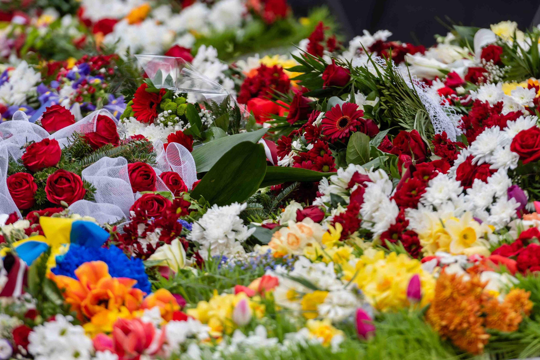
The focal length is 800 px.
farther from camera: the green leaf at (234, 175) than the blue flower at (106, 257)? True or false?
Answer: True.
Compared with the white mesh ribbon at (431, 104), is the white chrysanthemum at (221, 231) closer to the camera? True or false?
Answer: True.
How far is the white mesh ribbon at (431, 104) from the white chrysanthemum at (221, 231)? Give it in cm.
Answer: 47.2 cm or so.
Out of the spot at (407, 86) and the spot at (90, 242), which is closer in?
Answer: The spot at (90, 242) is closer.
the depth at the red rose at (64, 187)? Give it in cm.
Answer: The camera is 119.6 cm from the red rose at (64, 187).
Tell me how far into the scene the spot at (166, 174) sits, measured from the camera. Give it in cm.
Answer: 128.9 cm from the camera.
